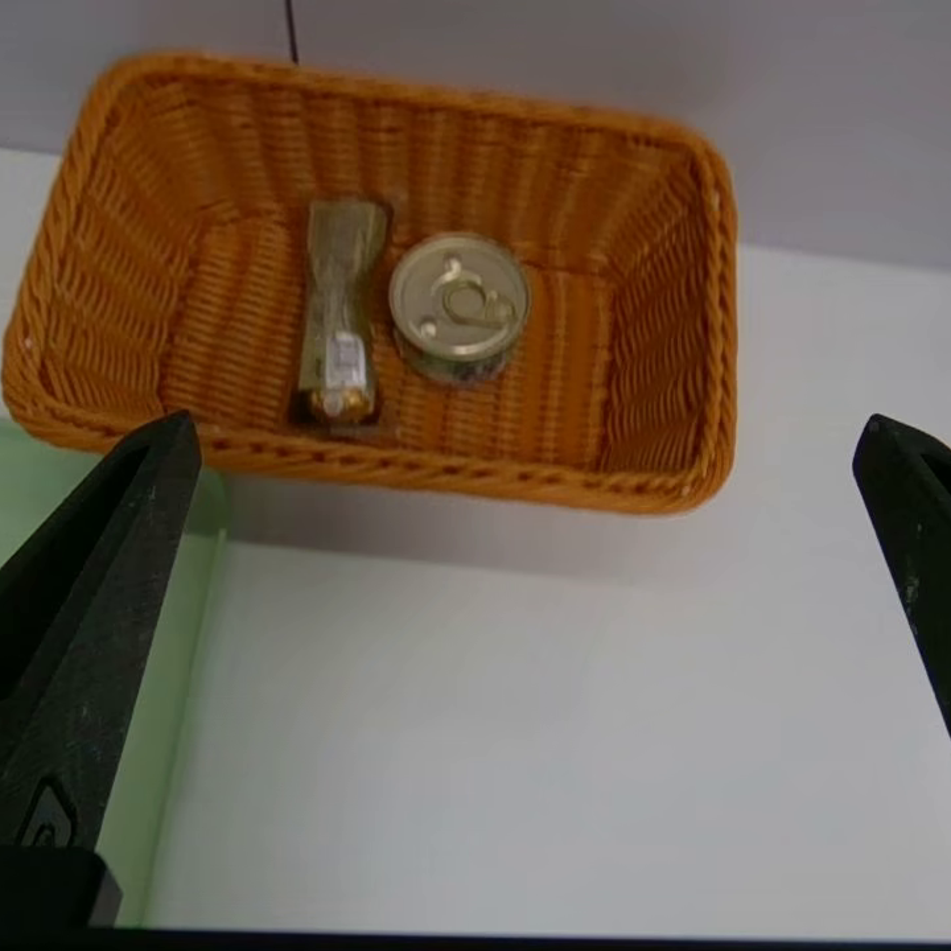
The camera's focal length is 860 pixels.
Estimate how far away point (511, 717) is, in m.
0.39
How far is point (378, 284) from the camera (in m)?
0.45
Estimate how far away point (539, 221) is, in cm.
44.9
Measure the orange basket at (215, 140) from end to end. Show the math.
Physical size ~ 29.7 cm
Endpoints: (35, 245), (733, 317)
Size in pixels = sqrt((733 - 35)**2 + (317 - 245)**2) = 702 px
